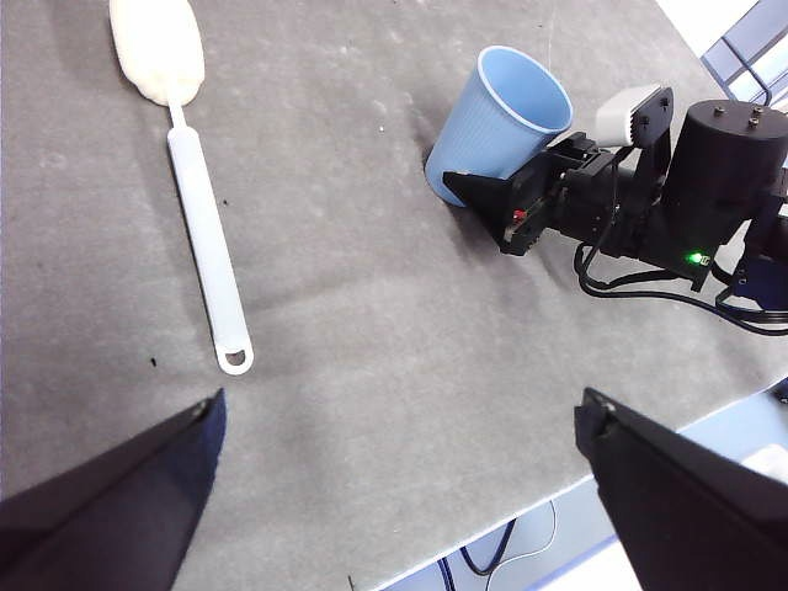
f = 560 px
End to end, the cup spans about one hundred twenty-two millimetres.
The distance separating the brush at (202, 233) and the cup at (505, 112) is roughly two hundred three millimetres.
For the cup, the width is sixty-eight millimetres.
